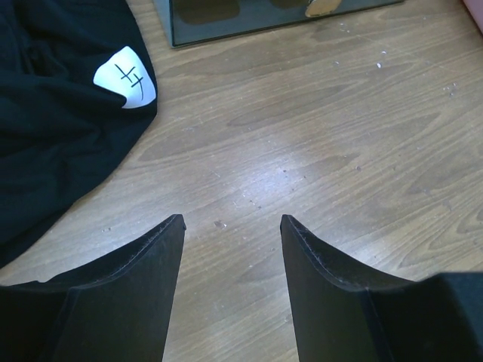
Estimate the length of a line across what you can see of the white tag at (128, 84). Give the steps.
True size ≈ 4.5 cm
Edges: (108, 60), (146, 104)
Size in the image = √((146 − 108)² + (104 − 60)²) = 58 px
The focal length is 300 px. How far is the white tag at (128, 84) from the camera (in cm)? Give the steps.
Distance = focal length × true size / size in the image = 300 × 4.5 / 58 = 23.3 cm
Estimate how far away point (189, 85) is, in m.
0.309
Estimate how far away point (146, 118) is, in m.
0.274
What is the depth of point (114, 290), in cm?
7.2
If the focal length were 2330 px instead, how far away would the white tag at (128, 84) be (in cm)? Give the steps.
Distance = focal length × true size / size in the image = 2330 × 4.5 / 58 = 180.8 cm
